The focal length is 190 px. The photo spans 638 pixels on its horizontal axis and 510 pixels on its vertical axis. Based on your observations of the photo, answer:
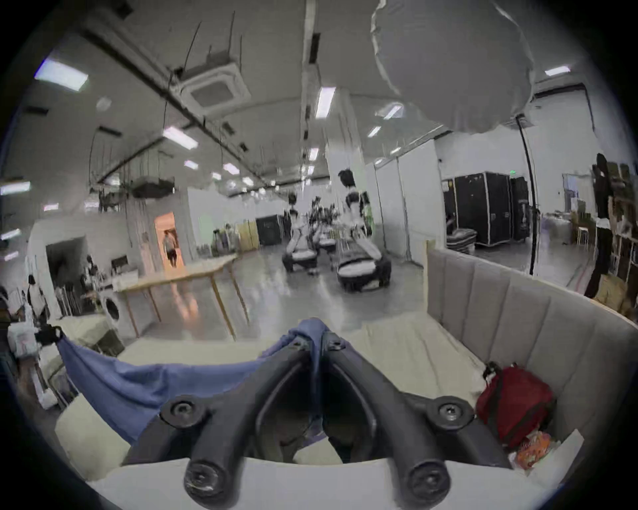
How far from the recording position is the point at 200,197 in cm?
652.7

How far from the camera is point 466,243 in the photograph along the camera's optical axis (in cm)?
288.4

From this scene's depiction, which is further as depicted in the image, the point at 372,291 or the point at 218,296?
the point at 372,291

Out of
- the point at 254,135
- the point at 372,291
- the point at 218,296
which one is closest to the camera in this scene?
the point at 218,296

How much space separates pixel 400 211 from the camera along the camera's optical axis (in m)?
3.043

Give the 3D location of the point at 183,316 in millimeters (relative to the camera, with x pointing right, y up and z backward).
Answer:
(-2176, -983, -2425)

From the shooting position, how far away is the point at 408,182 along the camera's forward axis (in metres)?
2.592

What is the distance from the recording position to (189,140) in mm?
3194

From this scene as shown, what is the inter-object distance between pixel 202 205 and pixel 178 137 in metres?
4.178

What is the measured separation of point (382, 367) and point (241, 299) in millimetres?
2125

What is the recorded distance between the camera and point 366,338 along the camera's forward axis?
0.813 m

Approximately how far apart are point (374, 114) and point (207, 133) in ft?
20.298

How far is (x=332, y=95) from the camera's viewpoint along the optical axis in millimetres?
2869

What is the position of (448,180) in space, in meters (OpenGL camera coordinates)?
(2.916, 1.684, -3.399)

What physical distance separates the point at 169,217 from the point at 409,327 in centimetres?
820.7

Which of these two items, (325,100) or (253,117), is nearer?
(325,100)

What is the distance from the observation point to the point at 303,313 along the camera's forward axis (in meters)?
2.116

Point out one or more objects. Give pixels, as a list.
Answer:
- red bag (515,403)
